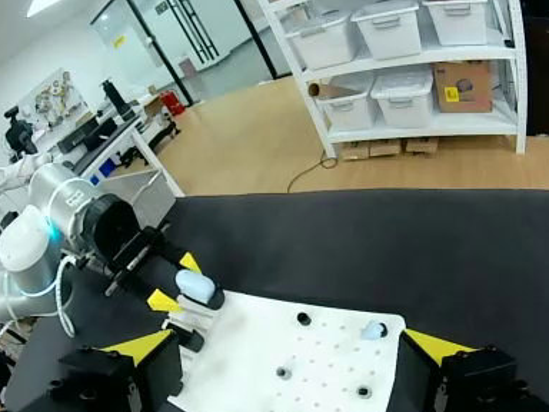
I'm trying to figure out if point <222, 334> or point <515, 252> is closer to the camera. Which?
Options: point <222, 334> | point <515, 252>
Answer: point <515, 252>
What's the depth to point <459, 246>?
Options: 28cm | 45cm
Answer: 28cm
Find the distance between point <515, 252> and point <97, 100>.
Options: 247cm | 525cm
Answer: 525cm
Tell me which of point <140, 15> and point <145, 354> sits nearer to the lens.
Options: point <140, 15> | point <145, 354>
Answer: point <145, 354>
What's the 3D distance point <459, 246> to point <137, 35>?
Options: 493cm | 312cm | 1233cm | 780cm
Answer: 493cm
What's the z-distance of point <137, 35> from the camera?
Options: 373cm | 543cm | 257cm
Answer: 373cm
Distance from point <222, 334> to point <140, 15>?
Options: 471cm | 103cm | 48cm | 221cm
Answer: 471cm
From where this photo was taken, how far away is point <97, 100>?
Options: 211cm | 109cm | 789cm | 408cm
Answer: 408cm
